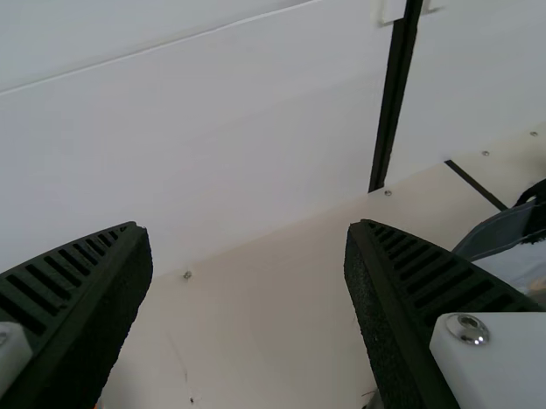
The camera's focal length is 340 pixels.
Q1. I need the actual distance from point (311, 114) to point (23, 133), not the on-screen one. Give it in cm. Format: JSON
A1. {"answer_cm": 37.5}

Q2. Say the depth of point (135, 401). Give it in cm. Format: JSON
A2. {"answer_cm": 52.0}

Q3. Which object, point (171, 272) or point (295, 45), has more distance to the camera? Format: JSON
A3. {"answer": "point (171, 272)"}

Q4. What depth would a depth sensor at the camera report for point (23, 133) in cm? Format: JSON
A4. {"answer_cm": 38.4}

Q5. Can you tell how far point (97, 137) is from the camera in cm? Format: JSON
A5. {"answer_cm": 42.0}

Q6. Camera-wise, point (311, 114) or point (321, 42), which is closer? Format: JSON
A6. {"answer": "point (321, 42)"}

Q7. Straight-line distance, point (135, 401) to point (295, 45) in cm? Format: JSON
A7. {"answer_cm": 56.6}

